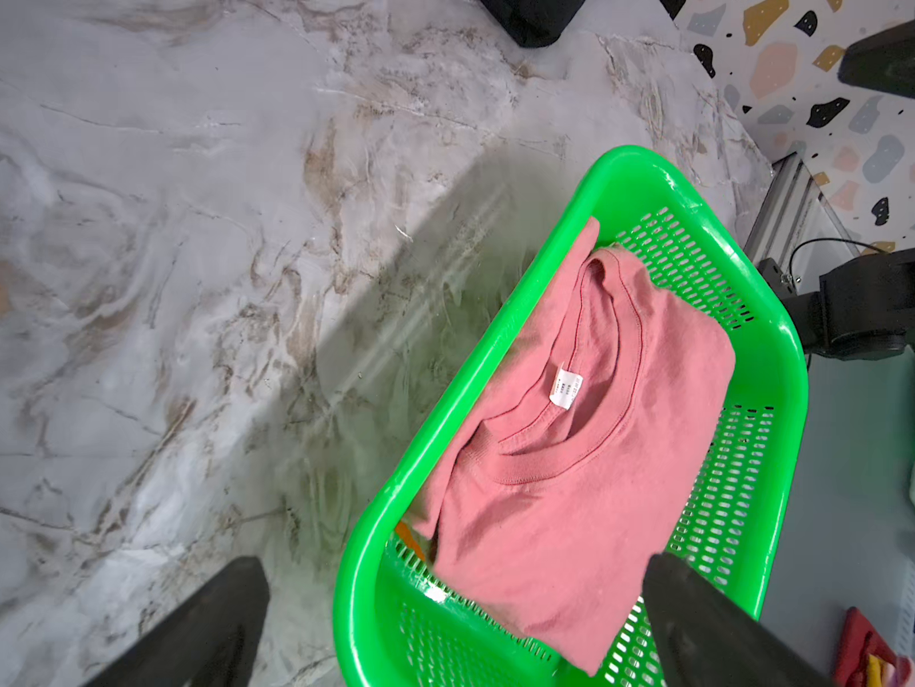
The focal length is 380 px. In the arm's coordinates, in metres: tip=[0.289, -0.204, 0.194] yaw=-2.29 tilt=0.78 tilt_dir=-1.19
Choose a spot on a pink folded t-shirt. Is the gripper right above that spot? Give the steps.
Pink folded t-shirt: at (571, 451)
Where the gripper would land: (382, 513)
Error right in the image ≈ 0.137 m
Error up in the image ≈ 0.021 m
Image right, in the arm's axes = (cos(yaw), sin(yaw)) = (cos(-2.29), sin(-2.29)) = (-0.659, -0.752)
Image up, in the arm's axes = (-sin(yaw), cos(yaw)) = (0.752, -0.659)
Move = error right × image right + error up × image up = 0.137 × (-0.659, -0.752) + 0.021 × (0.752, -0.659) = (-0.074, -0.117) m
Goal = tip + move = (0.289, -0.204) + (-0.074, -0.117) = (0.215, -0.321) m
Distance to move = √((-0.074)² + (-0.117)²) = 0.138 m
Lined up (within 0.02 m)? 0.138 ≥ 0.02, so no
